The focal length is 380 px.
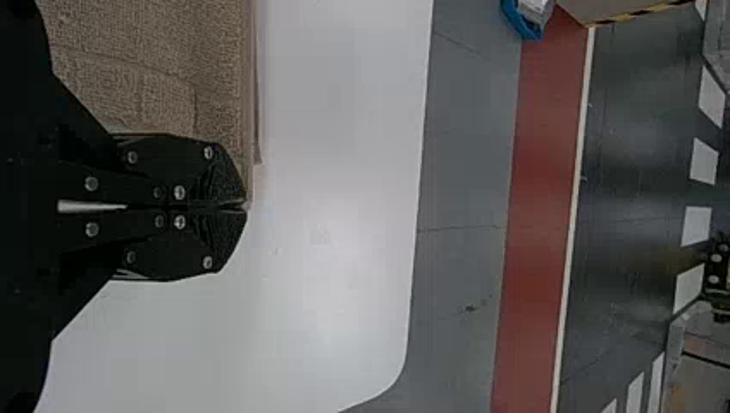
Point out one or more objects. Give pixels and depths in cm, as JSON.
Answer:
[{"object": "towel", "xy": [162, 69], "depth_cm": 21.8}]

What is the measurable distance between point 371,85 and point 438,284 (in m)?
1.467

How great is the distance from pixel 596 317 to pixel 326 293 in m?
3.550

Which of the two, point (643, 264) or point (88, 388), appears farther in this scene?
point (643, 264)

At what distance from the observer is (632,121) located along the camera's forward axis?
10.932ft

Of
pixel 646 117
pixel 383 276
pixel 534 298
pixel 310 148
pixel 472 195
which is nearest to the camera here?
pixel 310 148

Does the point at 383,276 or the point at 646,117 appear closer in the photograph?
the point at 383,276

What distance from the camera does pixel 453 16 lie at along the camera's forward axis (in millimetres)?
1602

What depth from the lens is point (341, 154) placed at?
318mm

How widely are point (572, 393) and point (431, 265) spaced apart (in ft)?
7.308

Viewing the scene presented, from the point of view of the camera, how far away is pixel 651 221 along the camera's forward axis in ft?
13.172

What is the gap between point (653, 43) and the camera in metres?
3.504

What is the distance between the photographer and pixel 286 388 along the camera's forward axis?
0.302 metres

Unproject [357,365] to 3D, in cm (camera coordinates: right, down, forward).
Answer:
(-1.2, 15.0, 34.7)

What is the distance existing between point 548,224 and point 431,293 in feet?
3.803

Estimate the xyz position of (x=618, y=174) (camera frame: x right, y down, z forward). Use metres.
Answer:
(2.143, -0.262, 3.201)

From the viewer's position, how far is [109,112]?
0.692 feet

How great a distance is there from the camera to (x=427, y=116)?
1.552 metres
